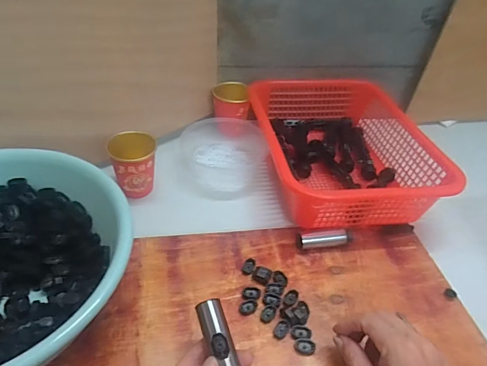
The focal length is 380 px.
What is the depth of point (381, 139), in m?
0.588
